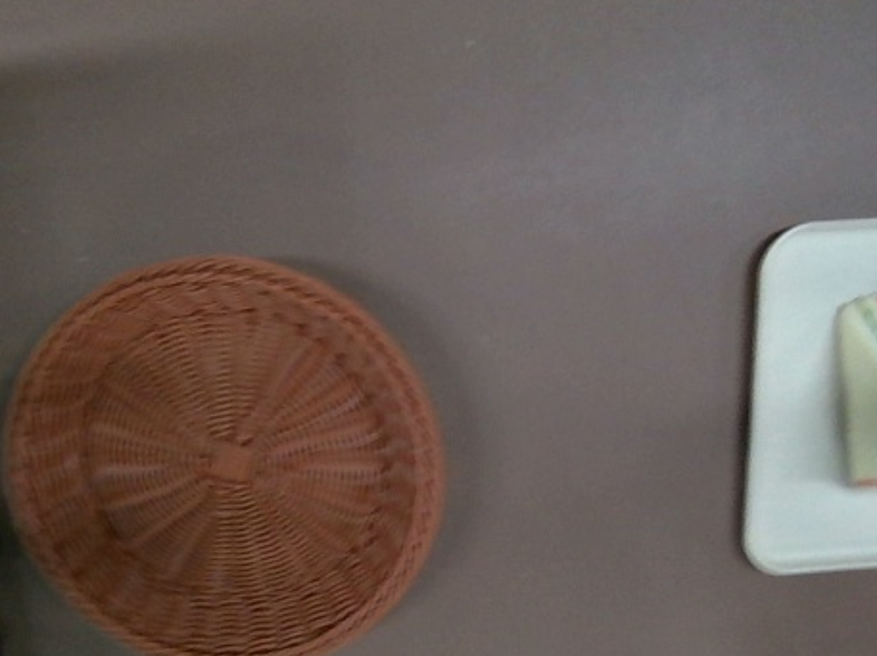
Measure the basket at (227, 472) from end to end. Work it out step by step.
Physical size ≈ 28.8 cm
Edge pixels: (72, 311), (379, 618)
Size in pixels = sqrt((379 - 72)^2 + (618 - 311)^2) = 434 px
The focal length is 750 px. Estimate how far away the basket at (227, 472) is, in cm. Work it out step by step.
Depth = focal length * physical size / size in pixels = 750 * 28.8 / 434 = 49.8 cm
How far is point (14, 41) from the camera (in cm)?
48.0
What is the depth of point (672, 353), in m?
0.54
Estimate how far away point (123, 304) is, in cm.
47.3
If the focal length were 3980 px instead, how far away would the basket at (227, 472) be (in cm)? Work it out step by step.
Depth = focal length * physical size / size in pixels = 3980 * 28.8 / 434 = 264.1 cm
